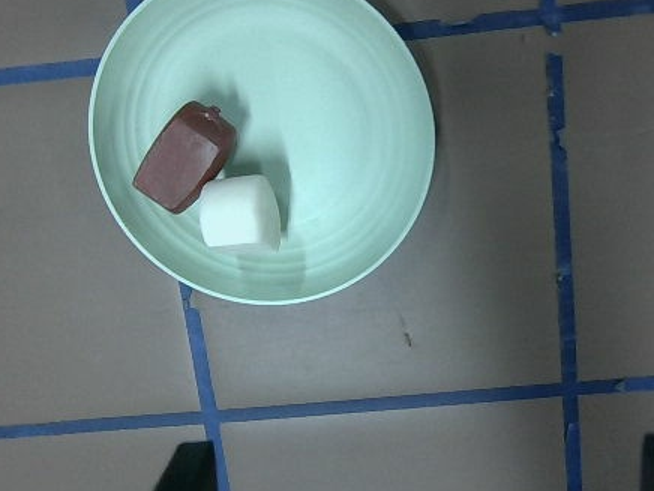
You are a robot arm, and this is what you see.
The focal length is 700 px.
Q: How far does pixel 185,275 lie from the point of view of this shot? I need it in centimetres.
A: About 42.9cm
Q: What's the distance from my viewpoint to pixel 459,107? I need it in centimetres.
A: About 41.1cm
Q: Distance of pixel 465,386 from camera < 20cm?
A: No
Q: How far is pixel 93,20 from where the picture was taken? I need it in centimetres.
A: About 41.7cm
